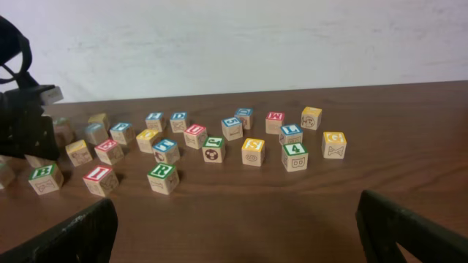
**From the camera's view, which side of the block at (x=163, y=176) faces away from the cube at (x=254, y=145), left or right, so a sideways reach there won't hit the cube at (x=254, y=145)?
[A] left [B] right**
A

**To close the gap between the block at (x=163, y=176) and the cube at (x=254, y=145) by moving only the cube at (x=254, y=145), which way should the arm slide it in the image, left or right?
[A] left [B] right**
A

